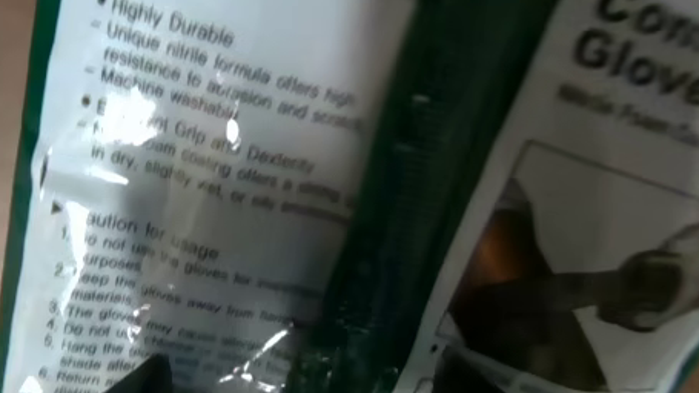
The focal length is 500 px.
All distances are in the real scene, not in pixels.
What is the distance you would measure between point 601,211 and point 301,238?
2.08 inches

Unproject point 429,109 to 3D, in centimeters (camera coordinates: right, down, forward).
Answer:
(1.3, -1.4, 8.5)

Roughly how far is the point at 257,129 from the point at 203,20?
1.9cm

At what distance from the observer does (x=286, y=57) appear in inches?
3.17

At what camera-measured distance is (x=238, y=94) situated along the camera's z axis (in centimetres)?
8.1

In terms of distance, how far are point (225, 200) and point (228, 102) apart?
0.017 meters

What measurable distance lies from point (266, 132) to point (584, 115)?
0.174ft

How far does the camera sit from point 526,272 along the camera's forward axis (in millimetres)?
94

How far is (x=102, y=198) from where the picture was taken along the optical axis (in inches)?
3.24

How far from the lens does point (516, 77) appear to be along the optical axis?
0.085m

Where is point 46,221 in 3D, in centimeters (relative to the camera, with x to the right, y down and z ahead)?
(-5.3, 0.4, 8.3)

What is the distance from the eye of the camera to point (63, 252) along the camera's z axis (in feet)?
0.275

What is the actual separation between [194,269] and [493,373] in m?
0.061

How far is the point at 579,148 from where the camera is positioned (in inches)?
3.47

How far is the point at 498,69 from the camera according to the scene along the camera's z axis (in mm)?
85

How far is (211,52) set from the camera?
0.079 metres

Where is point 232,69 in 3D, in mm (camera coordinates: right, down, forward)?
(-19, -20, 80)
